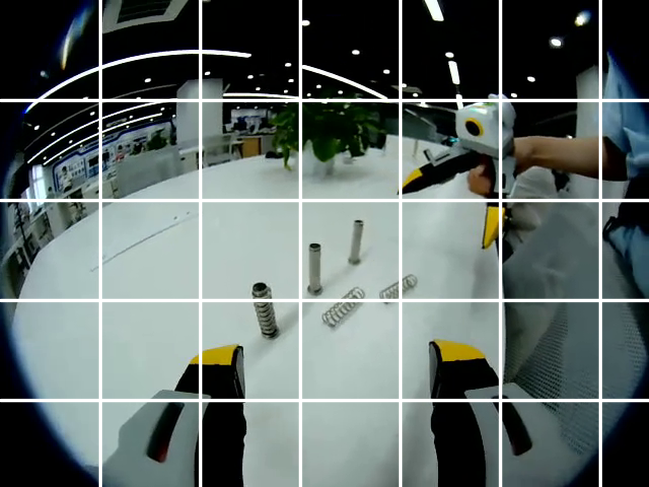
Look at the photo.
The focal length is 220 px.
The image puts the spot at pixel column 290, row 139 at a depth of 62.7 centimetres.
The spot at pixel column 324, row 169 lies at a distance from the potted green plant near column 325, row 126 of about 16.4 centimetres.
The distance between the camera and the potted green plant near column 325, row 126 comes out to 56.1 centimetres.
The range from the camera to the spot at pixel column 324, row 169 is 69.9 centimetres.
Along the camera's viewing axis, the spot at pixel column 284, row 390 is 13.9 centimetres out.
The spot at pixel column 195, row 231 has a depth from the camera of 34.3 centimetres.
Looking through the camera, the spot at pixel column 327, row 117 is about 54.0 centimetres away.
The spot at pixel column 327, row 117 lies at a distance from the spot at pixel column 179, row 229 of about 48.6 centimetres.
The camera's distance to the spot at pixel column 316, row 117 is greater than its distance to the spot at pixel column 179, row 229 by 18.2 centimetres.
